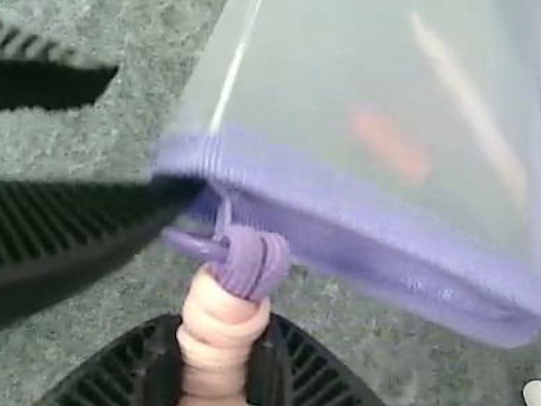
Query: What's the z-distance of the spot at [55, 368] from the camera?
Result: Maybe 252 mm.
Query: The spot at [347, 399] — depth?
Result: It's roughly 104 mm from the lens.
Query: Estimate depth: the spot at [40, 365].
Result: 252 mm or so.
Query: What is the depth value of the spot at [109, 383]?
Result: About 105 mm from the camera.
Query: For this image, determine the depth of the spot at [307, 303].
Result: Approximately 260 mm.
